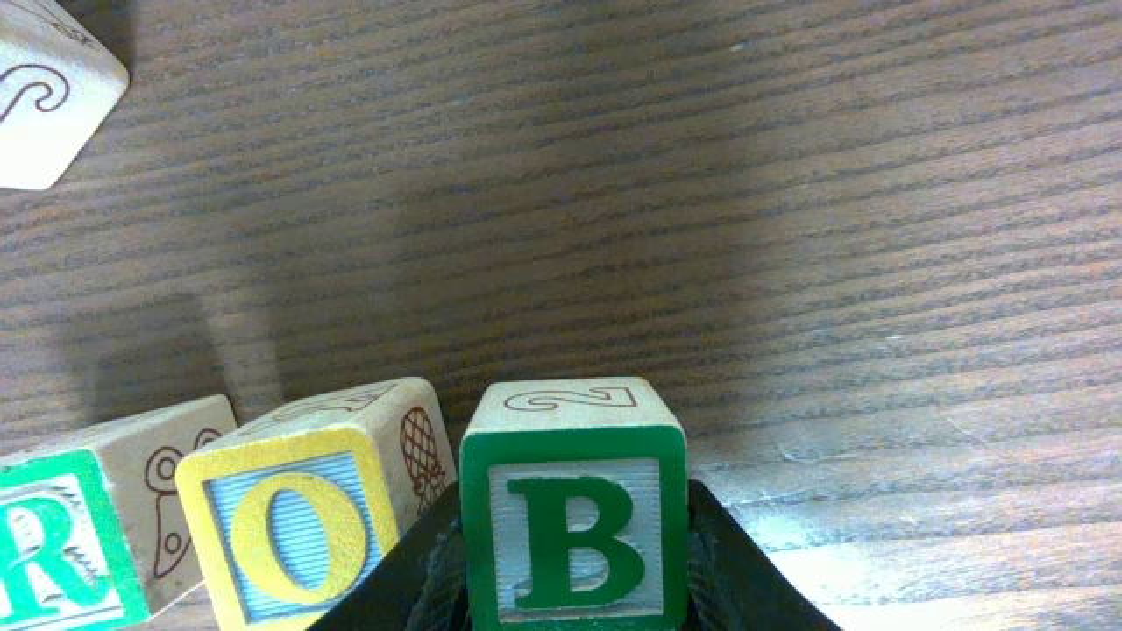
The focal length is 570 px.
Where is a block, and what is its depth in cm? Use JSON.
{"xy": [574, 440], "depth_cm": 7.6}
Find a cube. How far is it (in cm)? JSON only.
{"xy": [305, 491], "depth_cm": 7.9}
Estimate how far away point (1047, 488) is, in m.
0.105
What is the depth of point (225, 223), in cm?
10.6
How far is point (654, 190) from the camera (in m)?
0.102
